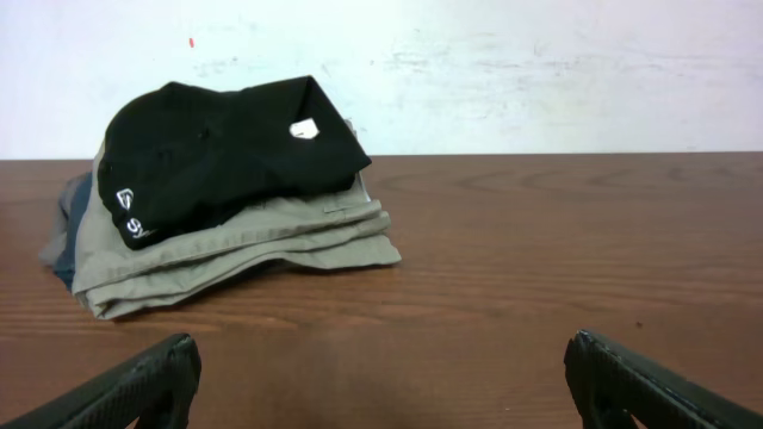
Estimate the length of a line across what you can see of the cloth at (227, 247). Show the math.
True size ≈ 26.4 cm
Endpoints: (75, 255), (388, 240)
Apparent size = √((388 - 75)² + (255 - 240)²) = 313 px
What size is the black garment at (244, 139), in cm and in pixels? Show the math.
True size ≈ 23.0 cm
Endpoints: (99, 181), (338, 113)
Apparent size = √((338 - 99)² + (181 - 113)²) = 248 px
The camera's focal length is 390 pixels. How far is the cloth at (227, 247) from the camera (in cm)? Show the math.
Depth = focal length · true size / apparent size = 390 · 26.4 / 313 = 32.9 cm
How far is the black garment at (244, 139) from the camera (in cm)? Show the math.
Depth = focal length · true size / apparent size = 390 · 23.0 / 248 = 36.2 cm
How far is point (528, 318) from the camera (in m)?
0.33
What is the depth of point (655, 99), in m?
0.60
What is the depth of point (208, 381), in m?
0.27
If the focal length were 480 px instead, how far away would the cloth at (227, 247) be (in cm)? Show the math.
Depth = focal length · true size / apparent size = 480 · 26.4 / 313 = 40.5 cm
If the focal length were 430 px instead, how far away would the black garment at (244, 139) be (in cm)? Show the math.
Depth = focal length · true size / apparent size = 430 · 23.0 / 248 = 39.9 cm
